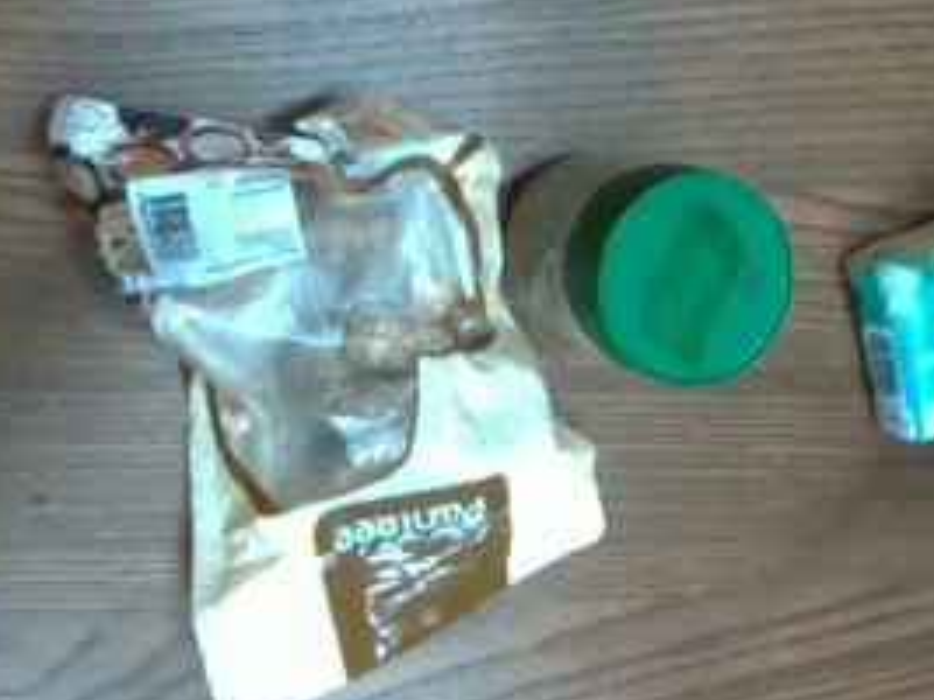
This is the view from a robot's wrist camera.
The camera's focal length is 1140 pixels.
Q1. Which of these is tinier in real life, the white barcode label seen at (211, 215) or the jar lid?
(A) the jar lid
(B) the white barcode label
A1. B

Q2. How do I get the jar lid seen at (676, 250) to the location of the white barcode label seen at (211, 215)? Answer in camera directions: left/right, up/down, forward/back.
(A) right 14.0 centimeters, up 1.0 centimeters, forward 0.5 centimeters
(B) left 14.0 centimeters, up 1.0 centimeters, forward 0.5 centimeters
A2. B

